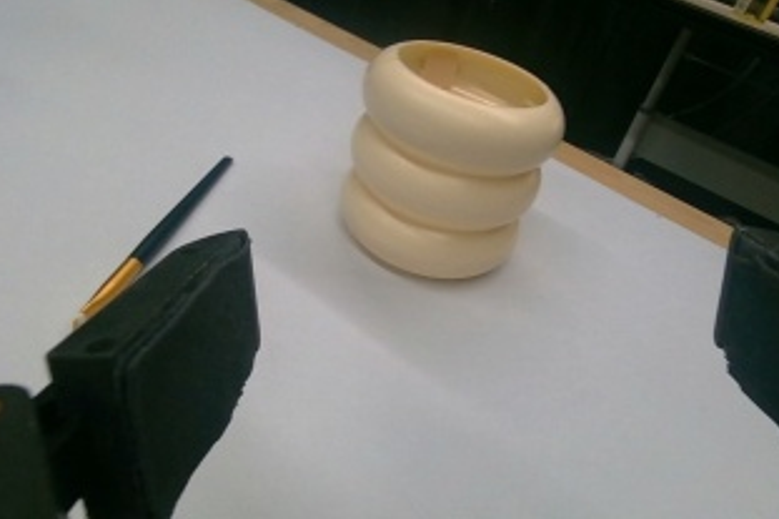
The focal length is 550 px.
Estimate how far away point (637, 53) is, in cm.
162.8
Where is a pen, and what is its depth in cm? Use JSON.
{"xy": [146, 241], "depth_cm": 24.7}
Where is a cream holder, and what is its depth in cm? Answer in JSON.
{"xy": [457, 136], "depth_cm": 23.8}
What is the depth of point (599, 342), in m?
0.286
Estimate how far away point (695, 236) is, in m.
0.418
